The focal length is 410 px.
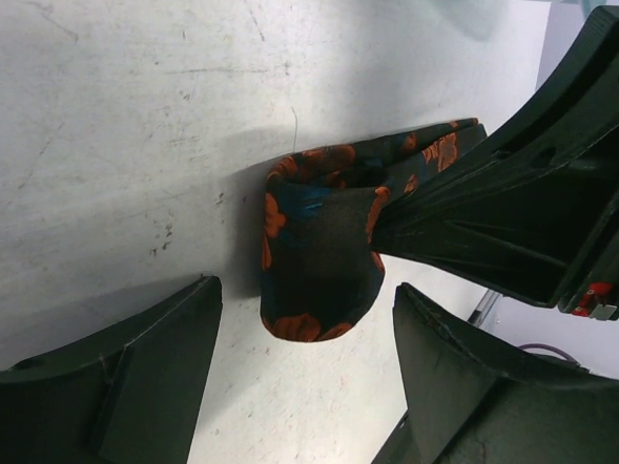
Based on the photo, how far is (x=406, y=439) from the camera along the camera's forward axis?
41.0 centimetres

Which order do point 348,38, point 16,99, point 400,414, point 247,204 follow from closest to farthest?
1. point 16,99
2. point 247,204
3. point 348,38
4. point 400,414

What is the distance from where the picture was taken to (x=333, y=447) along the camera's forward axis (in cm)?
27.6

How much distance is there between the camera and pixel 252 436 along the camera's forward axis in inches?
7.68

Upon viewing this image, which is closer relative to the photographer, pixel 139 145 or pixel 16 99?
pixel 16 99

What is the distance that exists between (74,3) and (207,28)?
0.131ft

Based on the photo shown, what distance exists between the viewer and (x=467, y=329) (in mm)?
96

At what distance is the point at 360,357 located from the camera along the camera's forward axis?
28.0cm

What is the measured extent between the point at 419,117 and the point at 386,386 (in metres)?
0.214

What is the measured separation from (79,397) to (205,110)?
96mm

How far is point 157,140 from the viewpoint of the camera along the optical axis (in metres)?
0.123

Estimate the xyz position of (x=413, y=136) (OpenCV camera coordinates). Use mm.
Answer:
(65, -60, 260)

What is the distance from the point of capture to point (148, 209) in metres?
0.125

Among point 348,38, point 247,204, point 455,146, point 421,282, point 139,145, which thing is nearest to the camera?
point 139,145

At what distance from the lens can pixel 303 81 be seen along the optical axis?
0.171 meters

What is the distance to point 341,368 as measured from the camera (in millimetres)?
259

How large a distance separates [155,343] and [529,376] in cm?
7.6

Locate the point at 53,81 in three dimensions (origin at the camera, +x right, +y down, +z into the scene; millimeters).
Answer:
(-60, -35, 98)

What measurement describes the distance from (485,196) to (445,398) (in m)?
0.093

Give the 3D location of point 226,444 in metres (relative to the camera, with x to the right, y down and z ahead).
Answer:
(-0.037, 0.094, 0.180)

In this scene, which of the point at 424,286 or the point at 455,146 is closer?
the point at 455,146

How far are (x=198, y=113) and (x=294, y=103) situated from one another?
4.9cm

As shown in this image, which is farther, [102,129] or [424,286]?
[424,286]
